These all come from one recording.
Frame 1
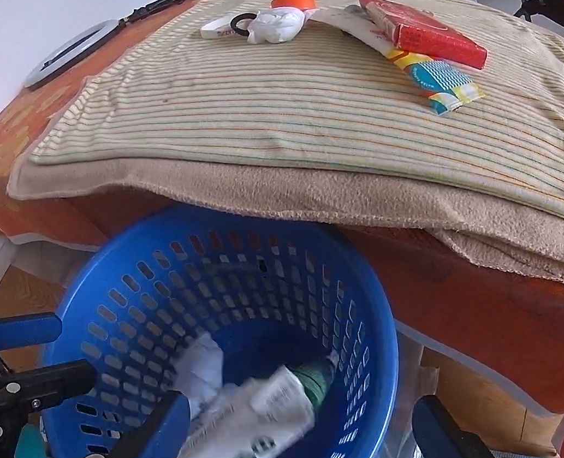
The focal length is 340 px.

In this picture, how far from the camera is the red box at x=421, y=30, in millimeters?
199 millimetres
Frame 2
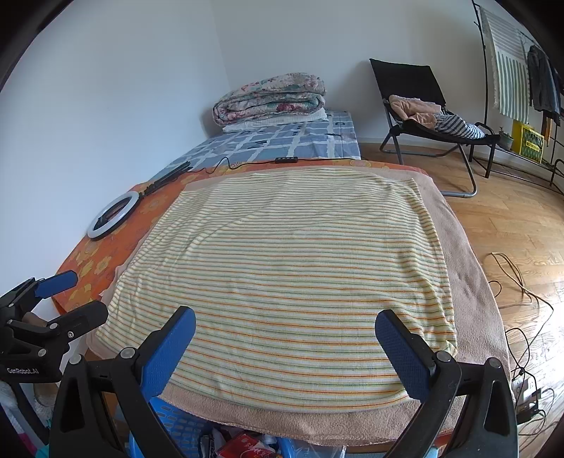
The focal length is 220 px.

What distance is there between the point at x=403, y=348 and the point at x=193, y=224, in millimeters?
419 millimetres
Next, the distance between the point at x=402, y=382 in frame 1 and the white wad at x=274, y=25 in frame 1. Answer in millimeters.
428 millimetres
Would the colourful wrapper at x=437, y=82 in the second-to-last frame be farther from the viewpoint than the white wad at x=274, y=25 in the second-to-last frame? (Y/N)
N
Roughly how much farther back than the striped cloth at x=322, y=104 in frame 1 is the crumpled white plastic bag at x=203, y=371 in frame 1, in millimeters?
139 millimetres
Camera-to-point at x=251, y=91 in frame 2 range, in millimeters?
1053 millimetres
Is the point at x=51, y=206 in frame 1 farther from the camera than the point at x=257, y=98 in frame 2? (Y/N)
N
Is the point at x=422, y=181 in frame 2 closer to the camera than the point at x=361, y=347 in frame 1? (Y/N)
N
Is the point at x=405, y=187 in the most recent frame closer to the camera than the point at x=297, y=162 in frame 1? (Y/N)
N
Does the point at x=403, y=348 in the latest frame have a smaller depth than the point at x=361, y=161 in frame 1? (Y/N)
Y
